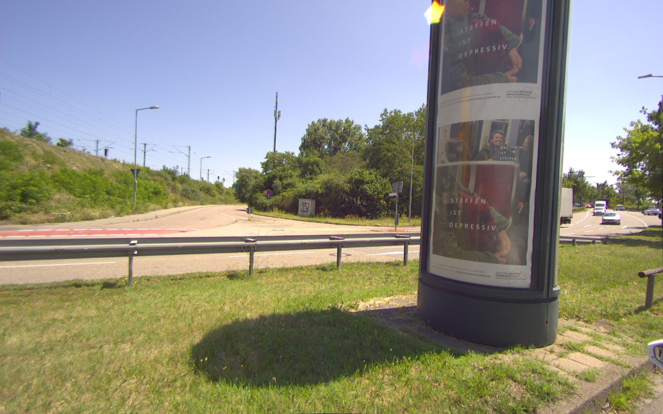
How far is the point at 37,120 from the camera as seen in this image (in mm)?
48357

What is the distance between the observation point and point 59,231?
623 inches

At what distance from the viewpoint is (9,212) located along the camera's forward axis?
18494 millimetres

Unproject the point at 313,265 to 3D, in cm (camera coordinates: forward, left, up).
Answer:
(800, 49, -127)

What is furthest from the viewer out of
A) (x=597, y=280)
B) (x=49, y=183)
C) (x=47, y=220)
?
(x=49, y=183)

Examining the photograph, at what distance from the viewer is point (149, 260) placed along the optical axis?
367 inches

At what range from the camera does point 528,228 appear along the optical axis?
339cm

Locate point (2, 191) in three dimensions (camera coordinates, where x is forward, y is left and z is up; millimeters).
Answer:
(18595, 18119, 954)

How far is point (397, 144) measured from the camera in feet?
142

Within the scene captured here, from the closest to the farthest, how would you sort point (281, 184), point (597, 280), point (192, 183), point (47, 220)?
1. point (597, 280)
2. point (47, 220)
3. point (281, 184)
4. point (192, 183)

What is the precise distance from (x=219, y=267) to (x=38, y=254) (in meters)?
3.62

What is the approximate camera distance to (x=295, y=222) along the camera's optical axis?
95.0 ft

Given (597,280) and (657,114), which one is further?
(657,114)

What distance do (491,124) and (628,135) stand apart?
794 inches

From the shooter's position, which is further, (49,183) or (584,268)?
(49,183)

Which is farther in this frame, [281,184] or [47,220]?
[281,184]

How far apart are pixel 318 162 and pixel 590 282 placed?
4417cm

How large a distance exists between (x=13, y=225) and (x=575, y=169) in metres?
93.7

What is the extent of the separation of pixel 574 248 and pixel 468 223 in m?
12.1

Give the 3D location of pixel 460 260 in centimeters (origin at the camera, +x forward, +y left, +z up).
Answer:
(354, -132, -52)

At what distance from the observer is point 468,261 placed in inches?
138

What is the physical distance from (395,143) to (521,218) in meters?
39.6

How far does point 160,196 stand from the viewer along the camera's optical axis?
43.3 m
